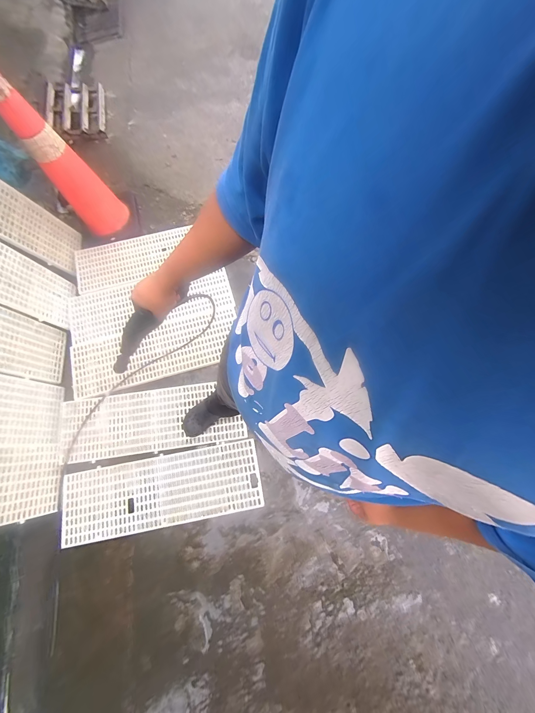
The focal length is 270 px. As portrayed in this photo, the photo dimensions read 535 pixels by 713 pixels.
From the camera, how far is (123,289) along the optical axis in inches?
64.76

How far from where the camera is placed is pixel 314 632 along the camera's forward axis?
1.134 m

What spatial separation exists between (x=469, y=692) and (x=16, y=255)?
2804mm

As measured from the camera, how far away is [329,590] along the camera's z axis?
1177mm

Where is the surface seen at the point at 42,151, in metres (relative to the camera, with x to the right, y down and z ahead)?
(-1.067, -0.974, 1.287)

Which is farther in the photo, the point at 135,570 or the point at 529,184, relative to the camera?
the point at 135,570

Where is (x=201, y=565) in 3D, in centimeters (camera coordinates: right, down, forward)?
(-29.2, 92.3, 119.6)

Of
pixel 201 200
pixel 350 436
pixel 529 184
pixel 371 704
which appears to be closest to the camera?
pixel 529 184

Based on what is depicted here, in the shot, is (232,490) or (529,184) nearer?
(529,184)

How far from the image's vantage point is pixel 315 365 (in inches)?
8.62

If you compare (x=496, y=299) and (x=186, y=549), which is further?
(x=186, y=549)

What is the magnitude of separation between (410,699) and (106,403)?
1804mm

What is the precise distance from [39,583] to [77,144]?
2756mm

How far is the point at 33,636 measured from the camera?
1169 mm

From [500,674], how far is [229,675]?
3.675ft

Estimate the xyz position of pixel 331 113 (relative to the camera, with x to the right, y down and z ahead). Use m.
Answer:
(0.035, -0.131, 0.147)

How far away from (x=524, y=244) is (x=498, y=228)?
0.037ft

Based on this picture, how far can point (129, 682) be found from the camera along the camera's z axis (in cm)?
109.5

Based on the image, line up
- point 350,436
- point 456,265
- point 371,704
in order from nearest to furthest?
point 456,265
point 350,436
point 371,704

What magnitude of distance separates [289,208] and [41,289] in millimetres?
1788

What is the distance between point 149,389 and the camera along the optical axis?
4.659ft

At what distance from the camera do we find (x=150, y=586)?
116.3 centimetres

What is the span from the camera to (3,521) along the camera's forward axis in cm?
108.7
